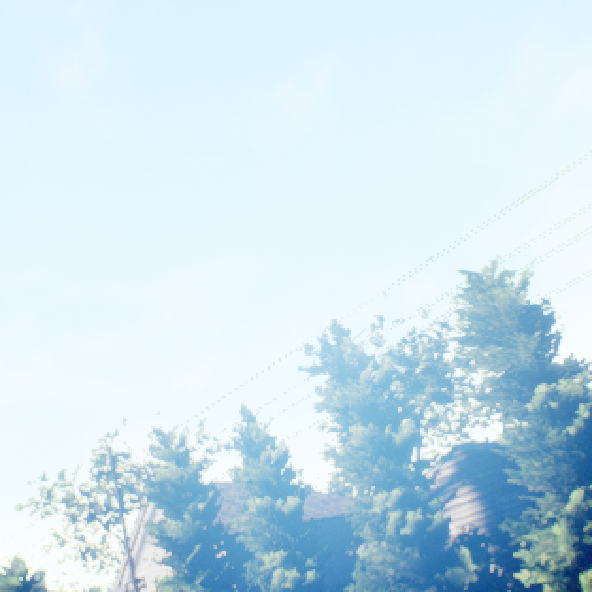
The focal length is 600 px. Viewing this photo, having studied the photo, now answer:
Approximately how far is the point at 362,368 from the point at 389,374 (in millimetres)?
1083

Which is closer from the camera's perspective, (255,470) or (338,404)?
(338,404)

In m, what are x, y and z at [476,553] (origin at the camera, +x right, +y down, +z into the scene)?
(5.38, 7.89, 17.73)

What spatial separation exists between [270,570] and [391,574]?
5.16 meters

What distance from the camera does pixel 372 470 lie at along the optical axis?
1919 cm

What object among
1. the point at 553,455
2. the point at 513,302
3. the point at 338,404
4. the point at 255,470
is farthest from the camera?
the point at 255,470

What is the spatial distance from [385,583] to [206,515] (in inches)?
411

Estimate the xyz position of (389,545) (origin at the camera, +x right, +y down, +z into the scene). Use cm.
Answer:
(284, 785, 1808)

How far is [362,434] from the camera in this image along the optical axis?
19203 mm

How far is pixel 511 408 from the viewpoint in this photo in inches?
729

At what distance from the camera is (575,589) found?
49.4 ft

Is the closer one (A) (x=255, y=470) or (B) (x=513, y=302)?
(B) (x=513, y=302)

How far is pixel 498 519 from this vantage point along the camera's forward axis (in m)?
21.0

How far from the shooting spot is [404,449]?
1976 centimetres

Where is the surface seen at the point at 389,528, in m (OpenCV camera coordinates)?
(2.91, 7.50, 18.54)

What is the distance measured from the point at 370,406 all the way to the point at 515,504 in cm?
624

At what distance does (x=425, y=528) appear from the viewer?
1845cm

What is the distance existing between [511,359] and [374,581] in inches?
327

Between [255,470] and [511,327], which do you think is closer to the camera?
[511,327]

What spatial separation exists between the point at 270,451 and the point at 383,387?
639 cm

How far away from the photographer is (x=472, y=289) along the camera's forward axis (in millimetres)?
18904

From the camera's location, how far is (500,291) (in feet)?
57.4

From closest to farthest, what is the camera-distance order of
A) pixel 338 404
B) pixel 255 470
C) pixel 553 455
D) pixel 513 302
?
pixel 553 455
pixel 513 302
pixel 338 404
pixel 255 470
